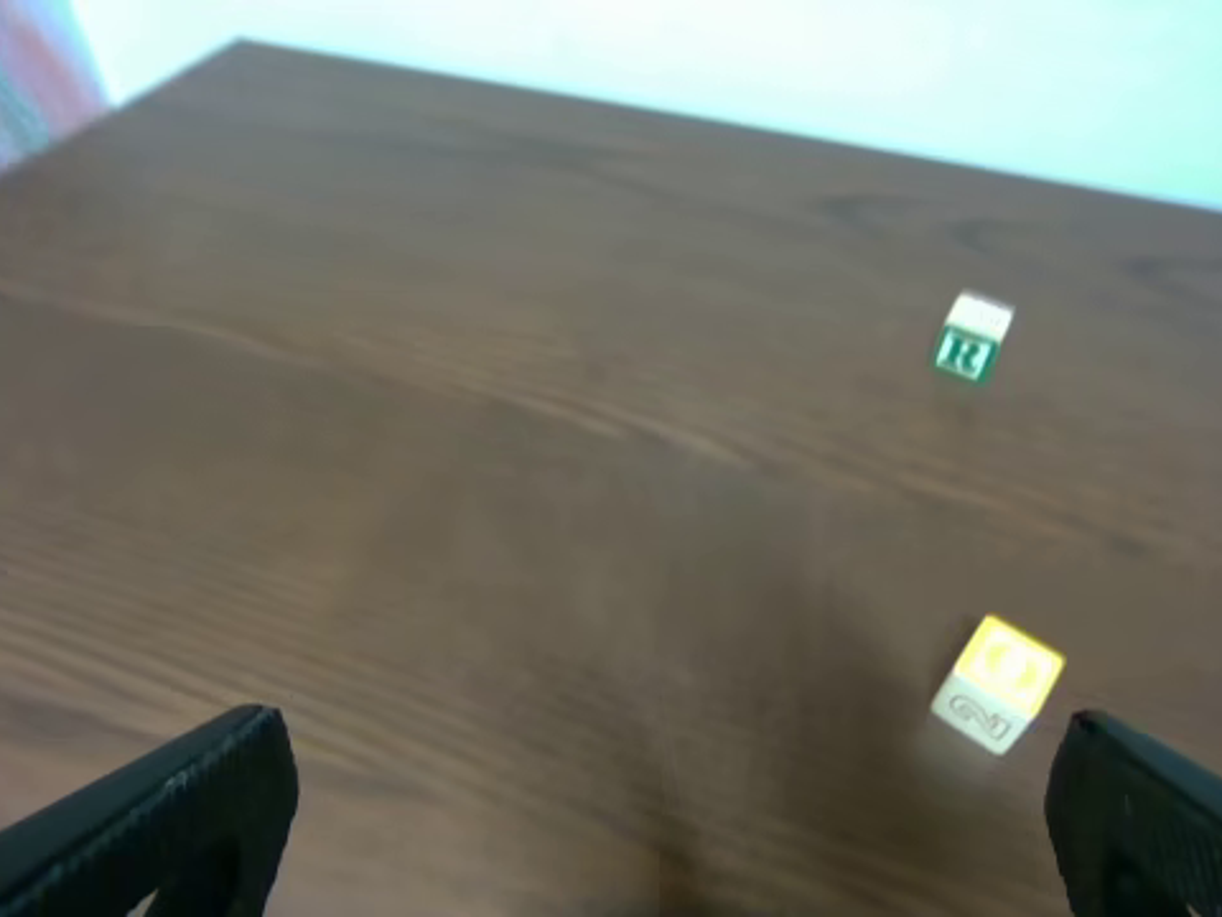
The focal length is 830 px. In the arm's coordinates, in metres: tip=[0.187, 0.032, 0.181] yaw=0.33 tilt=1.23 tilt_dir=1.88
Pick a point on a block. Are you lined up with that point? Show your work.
Block: pixel (1006, 671)
Spot straight below the gripper: below the image
Offset right in the image ≈ 0.131 m
Offset up in the image ≈ 0.105 m
Image right, in the arm's axes = (cos(yaw), sin(yaw)) = (cos(0.33), sin(0.33)) = (0.946, 0.324)
Image up, in the arm's axes = (-sin(yaw), cos(yaw)) = (-0.324, 0.946)
Move = offset right · image right + offset up · image up = 0.131 · (0.946, 0.324) + 0.105 · (-0.324, 0.946) = (0.090, 0.142) m
Target = tip + move = (0.187, 0.032) + (0.090, 0.142) = (0.277, 0.174) m
Length of the move = √(0.090² + 0.142²) = 0.168 m
Lined up (within 0.02 m)? 0.168 ≥ 0.02, so no
